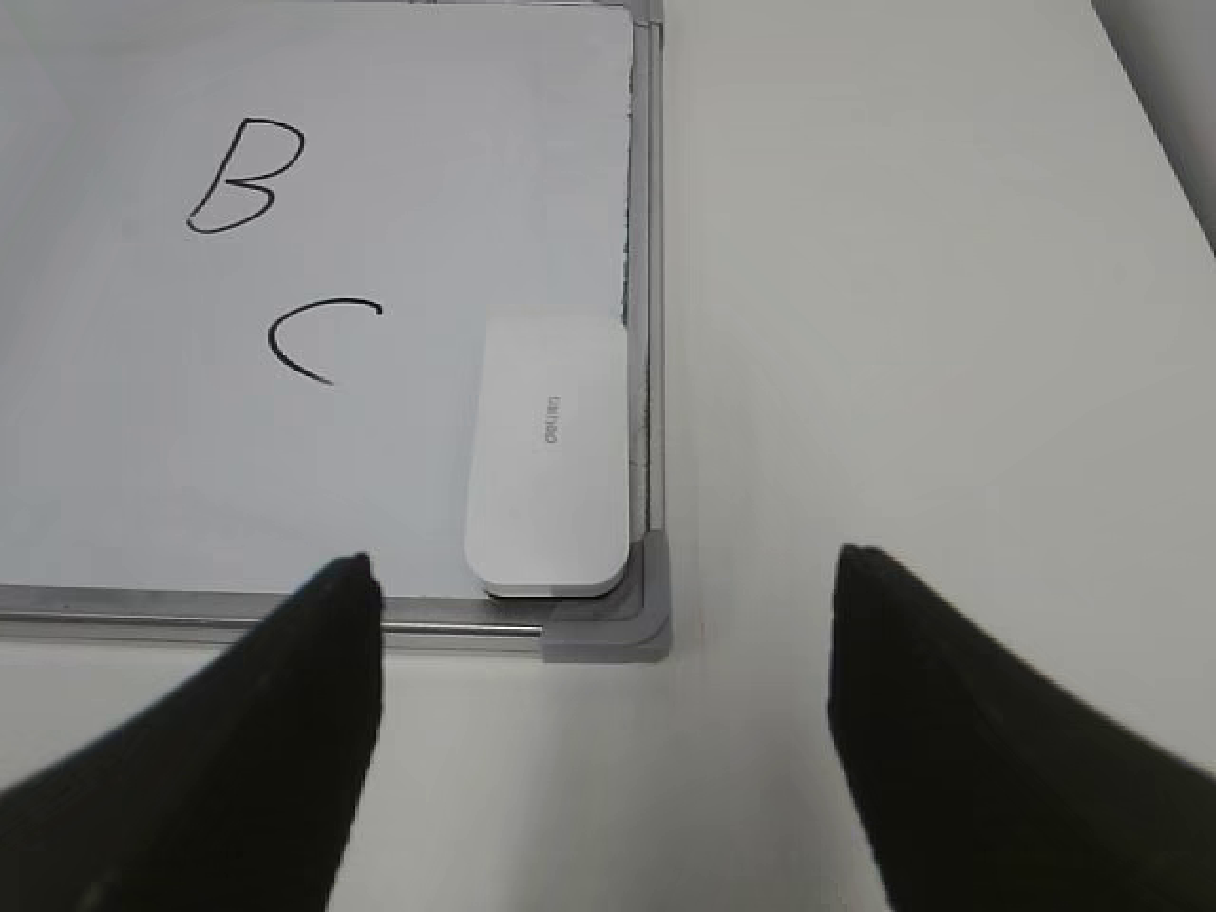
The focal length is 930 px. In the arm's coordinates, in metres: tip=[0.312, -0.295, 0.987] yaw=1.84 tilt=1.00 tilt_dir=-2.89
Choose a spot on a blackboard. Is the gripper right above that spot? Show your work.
Blackboard: at (645, 285)
Where the gripper would land: (581, 869)
Error right in the picture ~ 0.032 m
Error up in the picture ~ 0.259 m
Picture right, in the arm's axes = (cos(yaw), sin(yaw)) = (cos(1.84), sin(1.84)) = (-0.266, 0.964)
Picture up, in the arm's axes = (-sin(yaw), cos(yaw)) = (-0.964, -0.266)
Move = error right * picture right + error up * picture up = 0.032 * (-0.266, 0.964) + 0.259 * (-0.964, -0.266) = (-0.258, -0.038) m
New position = tip + move = (0.312, -0.295) + (-0.258, -0.038) = (0.054, -0.333) m
Distance to move = sqrt((-0.258)**2 + (-0.038)**2) = 0.261 m
Lined up (within 0.02 m)? 0.261 >= 0.02, so no
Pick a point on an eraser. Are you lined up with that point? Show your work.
Eraser: at (548, 458)
Where the gripper would land: (581, 869)
Error right in the picture ~ -0.013 m
Error up in the picture ~ 0.145 m
Picture right, in the arm's axes = (cos(yaw), sin(yaw)) = (cos(1.84), sin(1.84)) = (-0.266, 0.964)
Picture up, in the arm's axes = (-sin(yaw), cos(yaw)) = (-0.964, -0.266)
Move = error right * picture right + error up * picture up = -0.013 * (-0.266, 0.964) + 0.145 * (-0.964, -0.266) = (-0.136, -0.051) m
New position = tip + move = (0.312, -0.295) + (-0.136, -0.051) = (0.176, -0.346) m
Distance to move = sqrt((-0.136)**2 + (-0.051)**2) = 0.145 m
Lined up (within 0.02 m)? 0.145 >= 0.02, so no
